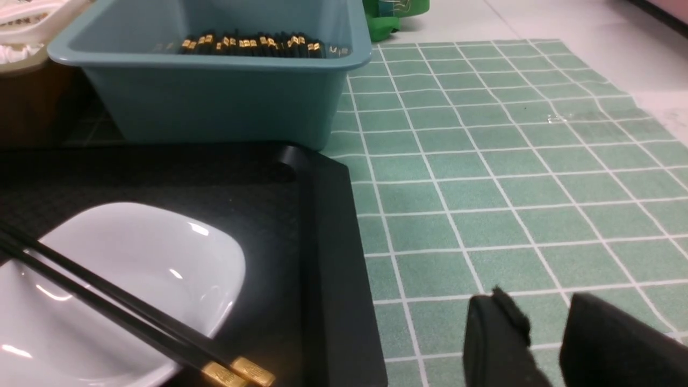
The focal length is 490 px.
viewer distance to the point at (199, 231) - 11.0 in
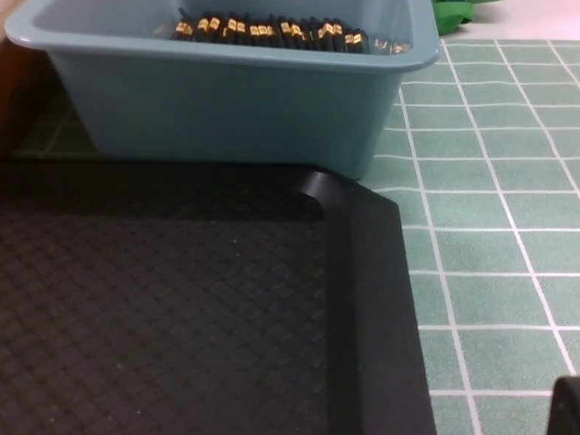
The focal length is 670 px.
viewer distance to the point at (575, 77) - 21.6 in
